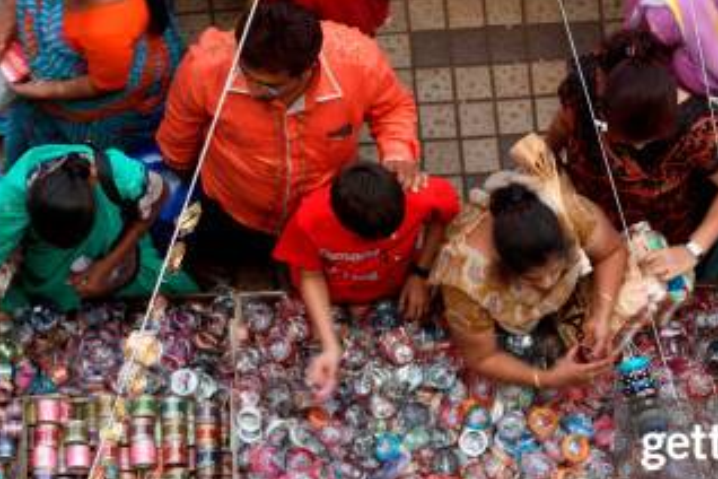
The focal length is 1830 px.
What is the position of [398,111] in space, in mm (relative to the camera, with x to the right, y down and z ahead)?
(122, -391, 5623)

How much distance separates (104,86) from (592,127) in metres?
1.56

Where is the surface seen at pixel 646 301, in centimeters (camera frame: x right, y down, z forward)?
(87, 19, 545)

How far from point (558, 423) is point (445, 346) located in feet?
1.39

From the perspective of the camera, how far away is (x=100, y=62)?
5.71 m

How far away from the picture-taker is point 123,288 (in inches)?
231

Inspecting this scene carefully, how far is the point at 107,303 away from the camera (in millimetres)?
5905

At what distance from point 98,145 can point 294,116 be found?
3.18ft

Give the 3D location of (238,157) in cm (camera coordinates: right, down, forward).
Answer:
(-36, -25, 553)

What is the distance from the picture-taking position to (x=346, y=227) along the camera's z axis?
5.13 metres

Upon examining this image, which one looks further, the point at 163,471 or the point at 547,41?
the point at 547,41

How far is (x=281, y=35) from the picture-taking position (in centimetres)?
503

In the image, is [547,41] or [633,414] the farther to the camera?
[547,41]

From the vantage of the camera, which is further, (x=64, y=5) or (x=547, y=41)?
(x=547, y=41)

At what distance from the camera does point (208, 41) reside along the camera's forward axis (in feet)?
18.0

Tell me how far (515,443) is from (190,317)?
1125 millimetres

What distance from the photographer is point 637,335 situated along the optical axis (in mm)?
5656

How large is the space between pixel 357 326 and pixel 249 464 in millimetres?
548

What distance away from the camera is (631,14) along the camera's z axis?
227 inches

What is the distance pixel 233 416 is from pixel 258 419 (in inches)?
3.0

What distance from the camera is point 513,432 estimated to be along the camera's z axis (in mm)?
5582
